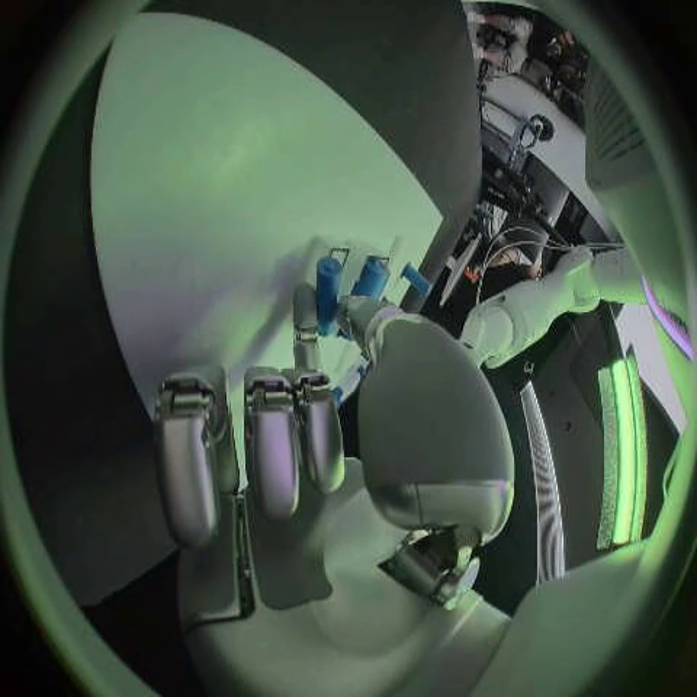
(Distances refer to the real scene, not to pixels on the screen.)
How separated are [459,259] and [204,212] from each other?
176.9 centimetres

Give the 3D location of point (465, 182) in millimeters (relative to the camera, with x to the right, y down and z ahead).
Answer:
(235, -258, 283)

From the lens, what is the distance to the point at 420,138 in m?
0.129

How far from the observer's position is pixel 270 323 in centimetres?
13.1

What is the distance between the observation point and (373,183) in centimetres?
12.6

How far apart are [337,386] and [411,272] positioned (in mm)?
202

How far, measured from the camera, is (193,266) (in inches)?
2.75

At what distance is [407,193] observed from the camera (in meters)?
0.167

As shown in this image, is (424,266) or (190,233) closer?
(190,233)

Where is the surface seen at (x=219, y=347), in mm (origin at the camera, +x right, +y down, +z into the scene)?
(-76, 0, 106)

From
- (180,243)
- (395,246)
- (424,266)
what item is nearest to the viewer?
(180,243)

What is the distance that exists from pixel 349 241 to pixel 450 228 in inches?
14.70

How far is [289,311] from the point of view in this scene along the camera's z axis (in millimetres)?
141

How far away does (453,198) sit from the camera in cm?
28.1

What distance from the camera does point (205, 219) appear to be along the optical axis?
6.3 centimetres

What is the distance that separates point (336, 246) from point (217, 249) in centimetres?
8.6

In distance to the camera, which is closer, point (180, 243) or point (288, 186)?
point (180, 243)

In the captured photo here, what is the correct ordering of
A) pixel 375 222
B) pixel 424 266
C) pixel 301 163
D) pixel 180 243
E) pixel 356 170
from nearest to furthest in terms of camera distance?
pixel 180 243
pixel 301 163
pixel 356 170
pixel 375 222
pixel 424 266

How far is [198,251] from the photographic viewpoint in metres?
0.068

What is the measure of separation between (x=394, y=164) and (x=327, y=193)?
0.072 meters

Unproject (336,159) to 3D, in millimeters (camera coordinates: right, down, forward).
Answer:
(-5, -88, 93)

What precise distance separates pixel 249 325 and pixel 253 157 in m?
0.079

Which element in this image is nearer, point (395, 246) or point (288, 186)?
point (288, 186)
